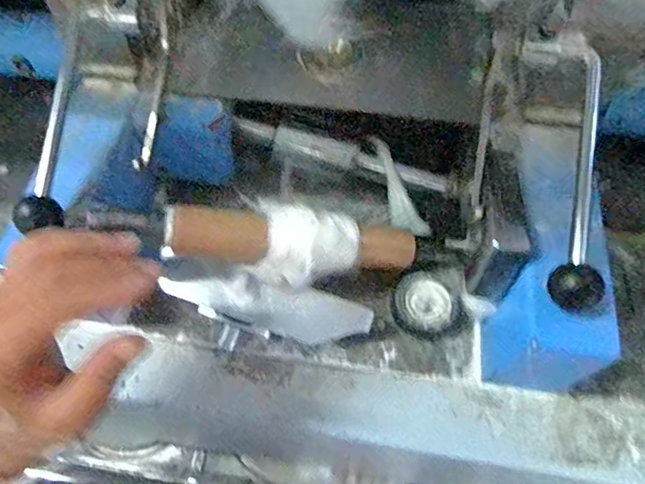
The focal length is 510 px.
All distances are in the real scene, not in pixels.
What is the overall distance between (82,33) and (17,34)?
198mm

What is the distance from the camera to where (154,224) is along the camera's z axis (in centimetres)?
32.9

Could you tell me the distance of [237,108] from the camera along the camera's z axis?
0.397 meters

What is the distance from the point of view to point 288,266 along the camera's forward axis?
36.1 cm

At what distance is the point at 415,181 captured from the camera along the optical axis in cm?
43.7

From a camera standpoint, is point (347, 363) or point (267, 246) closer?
point (267, 246)

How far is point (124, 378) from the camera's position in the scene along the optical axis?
0.376 metres

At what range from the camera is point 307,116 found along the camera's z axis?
0.415 meters

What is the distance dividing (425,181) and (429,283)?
0.299ft

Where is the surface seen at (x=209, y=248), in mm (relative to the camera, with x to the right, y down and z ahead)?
(-77, 5, 341)

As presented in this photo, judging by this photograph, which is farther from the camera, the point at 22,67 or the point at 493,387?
the point at 22,67

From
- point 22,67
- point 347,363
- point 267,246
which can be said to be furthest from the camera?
point 22,67

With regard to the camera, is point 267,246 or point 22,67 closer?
point 267,246

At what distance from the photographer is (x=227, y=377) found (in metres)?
0.380

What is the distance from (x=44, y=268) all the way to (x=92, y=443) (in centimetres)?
17.3

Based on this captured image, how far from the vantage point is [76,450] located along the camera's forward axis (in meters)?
0.343

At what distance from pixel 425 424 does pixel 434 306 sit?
86 mm

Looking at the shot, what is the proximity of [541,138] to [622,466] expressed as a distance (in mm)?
235

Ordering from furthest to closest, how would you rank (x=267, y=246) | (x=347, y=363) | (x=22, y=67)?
(x=22, y=67), (x=347, y=363), (x=267, y=246)

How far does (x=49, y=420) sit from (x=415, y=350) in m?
0.258

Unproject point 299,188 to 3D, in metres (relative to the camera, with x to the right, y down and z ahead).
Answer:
(-0.021, -0.048, 0.454)

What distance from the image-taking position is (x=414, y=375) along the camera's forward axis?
386mm

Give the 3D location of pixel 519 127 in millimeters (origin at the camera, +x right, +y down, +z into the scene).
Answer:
(144, -84, 383)
